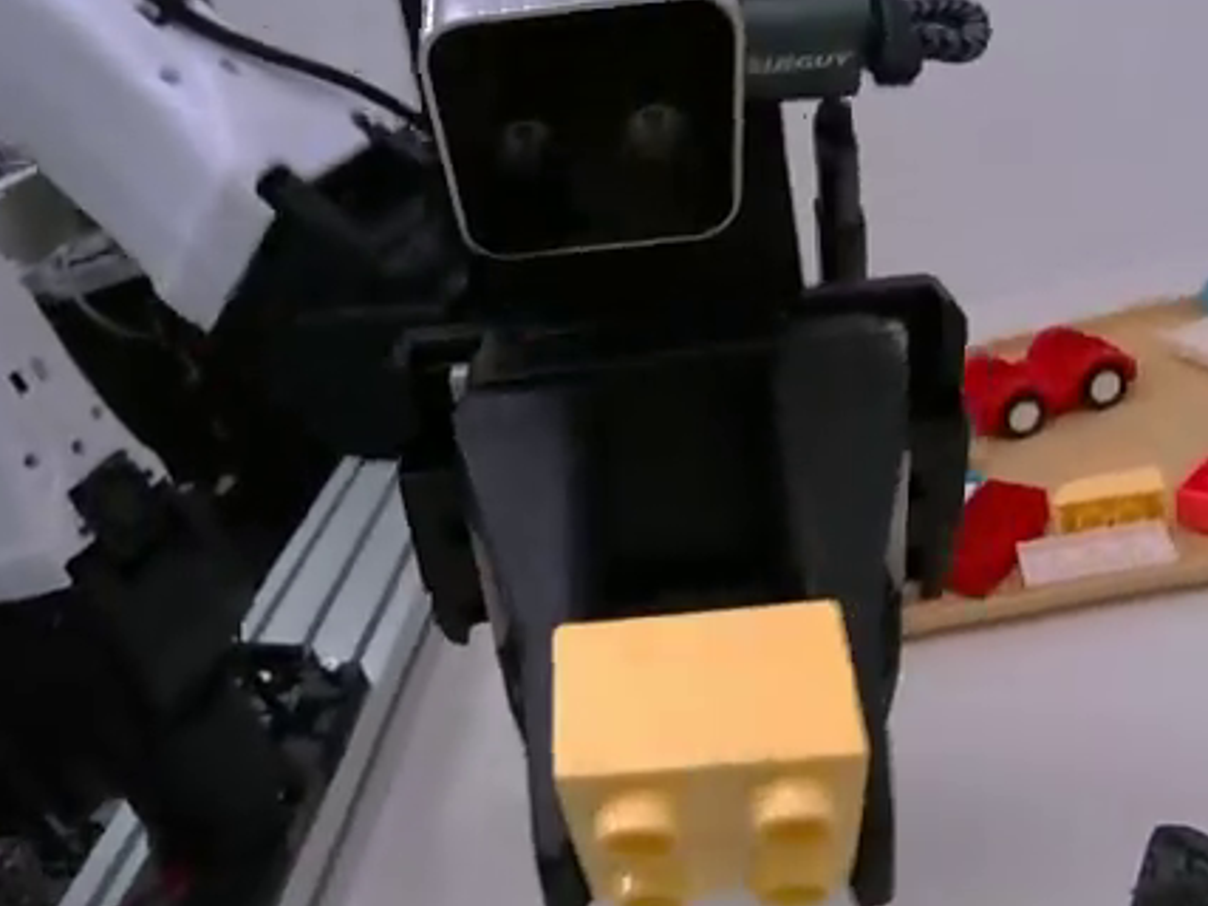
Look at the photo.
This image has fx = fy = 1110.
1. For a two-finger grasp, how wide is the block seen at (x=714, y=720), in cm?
3.1 cm
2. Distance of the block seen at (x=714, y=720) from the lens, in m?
0.114 m
